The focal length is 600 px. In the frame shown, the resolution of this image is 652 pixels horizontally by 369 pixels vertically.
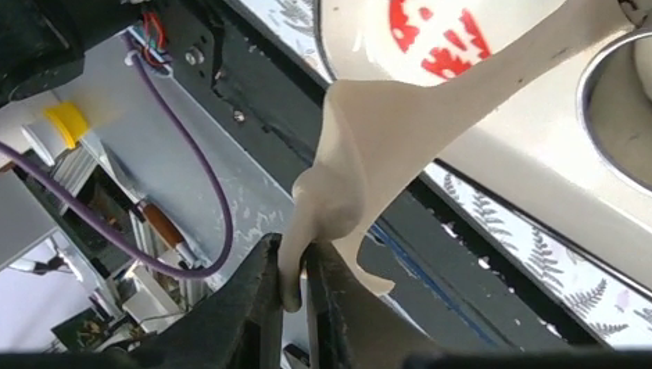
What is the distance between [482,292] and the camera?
0.366 metres

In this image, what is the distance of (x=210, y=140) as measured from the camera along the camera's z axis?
1.727 feet

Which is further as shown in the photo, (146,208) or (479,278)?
(146,208)

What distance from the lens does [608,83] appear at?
19.1 centimetres

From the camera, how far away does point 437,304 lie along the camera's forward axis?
1.339ft

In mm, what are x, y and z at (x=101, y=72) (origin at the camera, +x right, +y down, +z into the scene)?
(-243, -121, 635)

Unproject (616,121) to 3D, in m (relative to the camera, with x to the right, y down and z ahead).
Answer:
(0.093, -0.020, 0.195)

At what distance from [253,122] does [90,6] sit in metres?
0.137

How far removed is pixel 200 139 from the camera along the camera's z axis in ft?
1.767

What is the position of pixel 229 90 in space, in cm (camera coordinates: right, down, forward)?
(-7.2, -6.9, 43.8)

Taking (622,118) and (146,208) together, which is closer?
(622,118)

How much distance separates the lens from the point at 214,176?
539 millimetres

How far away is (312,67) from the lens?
0.350 m

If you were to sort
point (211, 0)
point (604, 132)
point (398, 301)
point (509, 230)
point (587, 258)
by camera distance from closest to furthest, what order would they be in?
point (604, 132)
point (587, 258)
point (509, 230)
point (211, 0)
point (398, 301)

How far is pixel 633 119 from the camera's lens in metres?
0.199

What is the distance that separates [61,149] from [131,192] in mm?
116

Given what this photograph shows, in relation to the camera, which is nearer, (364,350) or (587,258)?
(364,350)

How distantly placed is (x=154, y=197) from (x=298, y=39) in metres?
0.523

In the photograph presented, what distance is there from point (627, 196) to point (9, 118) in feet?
2.621

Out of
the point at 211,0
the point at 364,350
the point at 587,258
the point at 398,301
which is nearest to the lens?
the point at 364,350

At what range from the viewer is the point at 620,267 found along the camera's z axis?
26.7cm

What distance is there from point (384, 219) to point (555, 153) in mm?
159

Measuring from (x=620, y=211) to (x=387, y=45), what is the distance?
0.124 metres
